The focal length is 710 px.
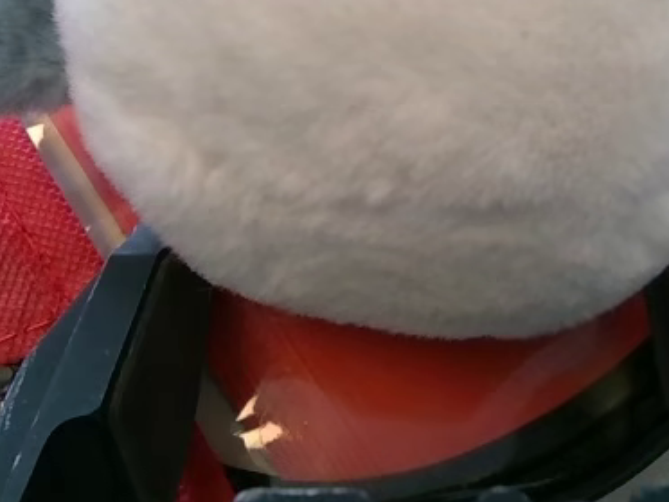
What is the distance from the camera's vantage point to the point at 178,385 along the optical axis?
3.77 inches

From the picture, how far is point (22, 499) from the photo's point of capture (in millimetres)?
67

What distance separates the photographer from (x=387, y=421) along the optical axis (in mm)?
111

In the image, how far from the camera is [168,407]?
3.61 inches

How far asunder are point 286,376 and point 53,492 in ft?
0.143

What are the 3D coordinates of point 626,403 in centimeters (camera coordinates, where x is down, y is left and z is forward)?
(2.4, -4.7, 11.2)

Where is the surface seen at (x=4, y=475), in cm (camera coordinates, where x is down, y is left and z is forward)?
(2.1, 3.1, 7.0)

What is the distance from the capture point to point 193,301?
0.336ft

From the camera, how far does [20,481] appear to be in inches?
2.71

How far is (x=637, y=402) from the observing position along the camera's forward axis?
0.113m

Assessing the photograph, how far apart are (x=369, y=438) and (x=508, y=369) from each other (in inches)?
0.95

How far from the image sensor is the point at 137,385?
82 mm

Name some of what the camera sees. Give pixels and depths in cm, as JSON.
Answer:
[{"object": "ping-pong paddle", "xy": [418, 389], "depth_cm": 11.0}]
